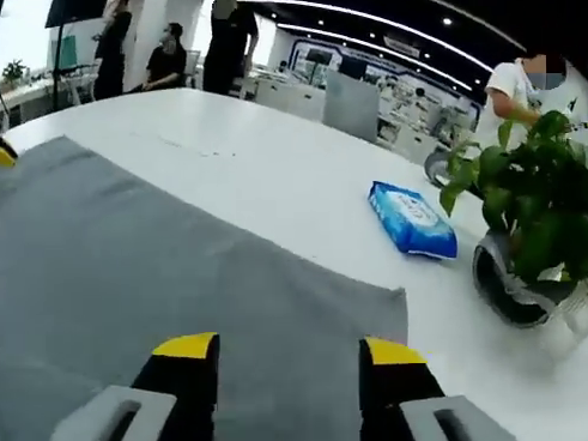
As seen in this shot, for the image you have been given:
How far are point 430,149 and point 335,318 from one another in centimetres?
244.2

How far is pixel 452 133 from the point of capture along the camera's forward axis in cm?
262.1

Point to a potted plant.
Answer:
[544,194]

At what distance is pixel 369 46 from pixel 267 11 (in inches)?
102.95

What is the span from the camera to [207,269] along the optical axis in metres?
0.217

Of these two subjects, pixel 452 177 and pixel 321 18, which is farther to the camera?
pixel 321 18

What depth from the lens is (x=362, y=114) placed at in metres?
1.472

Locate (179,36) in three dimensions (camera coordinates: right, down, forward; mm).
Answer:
(-1149, -1878, 1870)

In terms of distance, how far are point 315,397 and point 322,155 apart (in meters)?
0.524

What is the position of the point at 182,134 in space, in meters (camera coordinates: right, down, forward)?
(-0.237, -0.184, 0.481)

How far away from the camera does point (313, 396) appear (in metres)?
0.144

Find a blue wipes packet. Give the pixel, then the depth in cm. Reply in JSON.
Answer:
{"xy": [412, 219], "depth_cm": 33.9}

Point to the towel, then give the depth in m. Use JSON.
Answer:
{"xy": [131, 273], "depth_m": 0.183}

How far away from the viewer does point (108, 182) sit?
0.277 metres

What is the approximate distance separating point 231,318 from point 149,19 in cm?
449.0

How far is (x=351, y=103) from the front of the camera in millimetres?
1427

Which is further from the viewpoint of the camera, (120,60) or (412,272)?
(120,60)

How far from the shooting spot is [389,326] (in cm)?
21.2

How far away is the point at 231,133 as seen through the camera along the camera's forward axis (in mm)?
553
